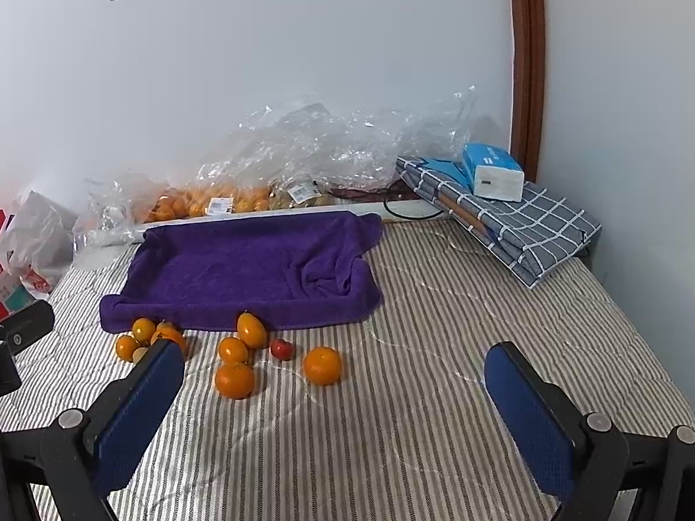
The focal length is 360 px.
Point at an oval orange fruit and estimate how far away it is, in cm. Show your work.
Location: (252, 329)
Endpoints: (237, 319), (266, 344)
Apparent size = √((266 - 237)² + (344 - 319)²) = 38 px
True size ≈ 4.4 cm
Distance from the camera = focal length × true size / apparent size = 360 × 4.4 / 38 = 41.7 cm
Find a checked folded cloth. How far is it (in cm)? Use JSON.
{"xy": [516, 222], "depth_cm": 50.0}
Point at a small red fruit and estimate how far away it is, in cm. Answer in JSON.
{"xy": [281, 349], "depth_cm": 37.8}
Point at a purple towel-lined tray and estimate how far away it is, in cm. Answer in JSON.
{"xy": [245, 269], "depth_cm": 52.1}
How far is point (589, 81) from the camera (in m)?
0.474
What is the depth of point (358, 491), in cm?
25.4
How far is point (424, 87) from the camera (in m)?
0.672
